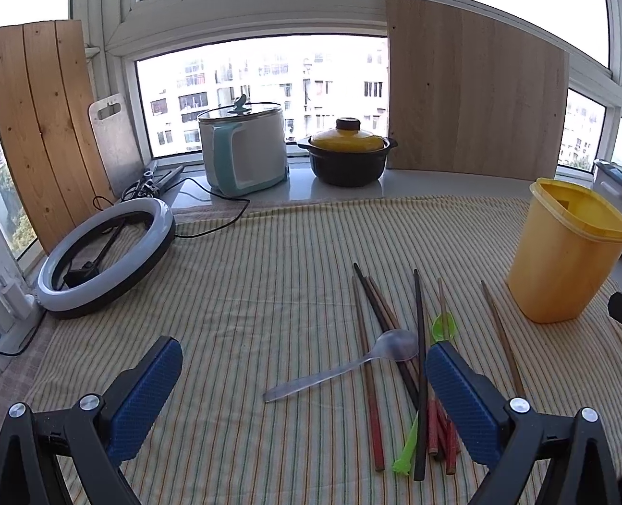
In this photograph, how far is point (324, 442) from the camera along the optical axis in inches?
7.52

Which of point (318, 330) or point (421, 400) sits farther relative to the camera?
point (318, 330)

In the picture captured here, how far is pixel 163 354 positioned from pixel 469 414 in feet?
0.325

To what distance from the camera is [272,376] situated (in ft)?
0.789

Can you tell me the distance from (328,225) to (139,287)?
0.275 m

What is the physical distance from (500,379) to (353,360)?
0.486 feet

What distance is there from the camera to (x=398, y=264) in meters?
0.359

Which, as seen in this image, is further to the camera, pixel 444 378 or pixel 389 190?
pixel 389 190

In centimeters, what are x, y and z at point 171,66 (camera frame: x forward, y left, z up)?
(53.4, 32.1, 43.6)

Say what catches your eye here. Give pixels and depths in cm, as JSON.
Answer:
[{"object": "metal spoon", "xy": [344, 369], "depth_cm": 24.5}, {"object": "striped tabletop", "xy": [252, 289], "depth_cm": 32.7}, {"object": "chopsticks", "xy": [406, 381], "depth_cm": 22.9}]

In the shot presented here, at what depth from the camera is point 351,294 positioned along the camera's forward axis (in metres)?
0.322

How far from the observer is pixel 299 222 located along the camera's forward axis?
440 millimetres

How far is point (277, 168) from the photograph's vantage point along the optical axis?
53.8 cm

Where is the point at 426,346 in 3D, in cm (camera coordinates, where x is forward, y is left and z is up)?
(25.8, -11.1, -8.9)

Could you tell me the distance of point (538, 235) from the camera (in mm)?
245

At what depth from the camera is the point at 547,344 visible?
0.241 m

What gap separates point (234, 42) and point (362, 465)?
74.8cm

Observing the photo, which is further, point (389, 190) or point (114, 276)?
point (389, 190)
